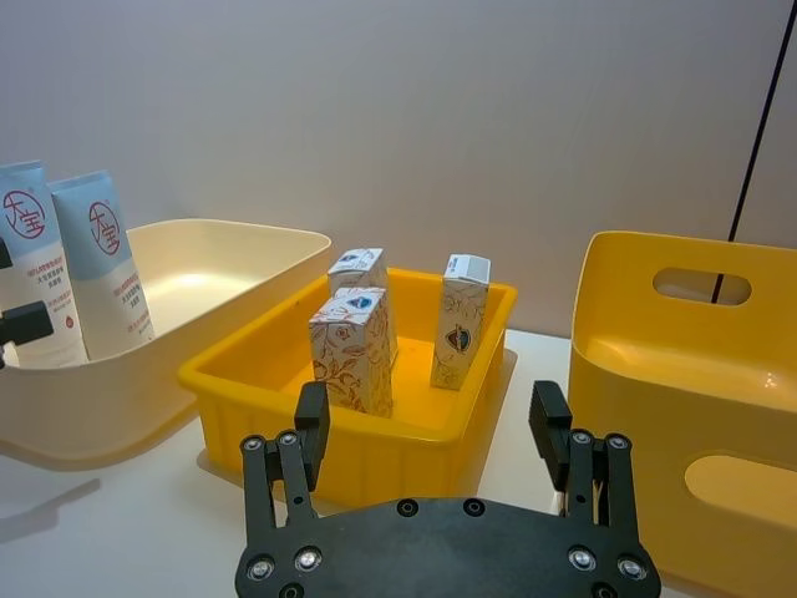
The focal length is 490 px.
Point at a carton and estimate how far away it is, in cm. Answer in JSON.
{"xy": [466, 279], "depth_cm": 37.1}
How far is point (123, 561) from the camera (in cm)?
25.8
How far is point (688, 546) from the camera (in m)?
0.238
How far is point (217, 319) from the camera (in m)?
0.372
